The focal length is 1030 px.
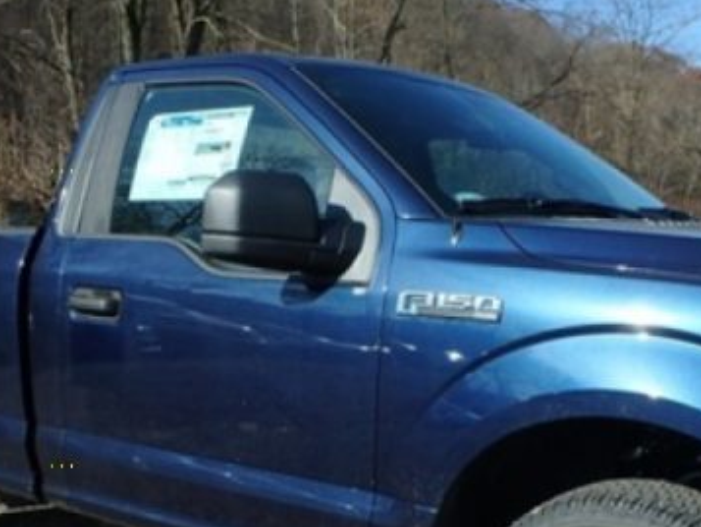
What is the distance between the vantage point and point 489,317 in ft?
8.38

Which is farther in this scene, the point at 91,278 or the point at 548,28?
the point at 548,28

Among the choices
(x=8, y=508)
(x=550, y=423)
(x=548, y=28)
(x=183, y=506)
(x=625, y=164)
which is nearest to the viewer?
(x=550, y=423)

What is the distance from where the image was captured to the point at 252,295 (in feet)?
10.0

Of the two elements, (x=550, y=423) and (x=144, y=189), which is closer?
(x=550, y=423)

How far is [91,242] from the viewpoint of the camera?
3.61 meters

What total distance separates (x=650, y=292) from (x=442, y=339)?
561 millimetres

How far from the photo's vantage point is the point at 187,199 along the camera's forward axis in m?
3.46

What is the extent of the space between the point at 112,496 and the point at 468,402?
149 centimetres

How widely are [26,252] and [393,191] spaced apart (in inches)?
62.0

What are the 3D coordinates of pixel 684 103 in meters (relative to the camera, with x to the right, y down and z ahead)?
(11.18, -5.34, 34.20)

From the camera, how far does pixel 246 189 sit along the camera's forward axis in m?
2.73

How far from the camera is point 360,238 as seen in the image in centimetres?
289

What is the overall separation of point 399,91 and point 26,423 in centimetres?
176

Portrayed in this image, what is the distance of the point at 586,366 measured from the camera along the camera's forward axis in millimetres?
2365

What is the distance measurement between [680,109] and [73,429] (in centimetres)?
3314

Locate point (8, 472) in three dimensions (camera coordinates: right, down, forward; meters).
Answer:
(-1.24, 0.77, 3.82)

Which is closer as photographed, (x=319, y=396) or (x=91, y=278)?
(x=319, y=396)

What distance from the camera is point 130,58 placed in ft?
58.6

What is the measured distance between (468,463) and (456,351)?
11.3 inches

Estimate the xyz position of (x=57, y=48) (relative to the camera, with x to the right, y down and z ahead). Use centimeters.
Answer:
(-643, -470, 2413)

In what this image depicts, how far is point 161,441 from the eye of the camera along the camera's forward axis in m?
3.30

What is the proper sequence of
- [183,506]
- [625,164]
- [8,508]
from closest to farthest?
[183,506] < [8,508] < [625,164]
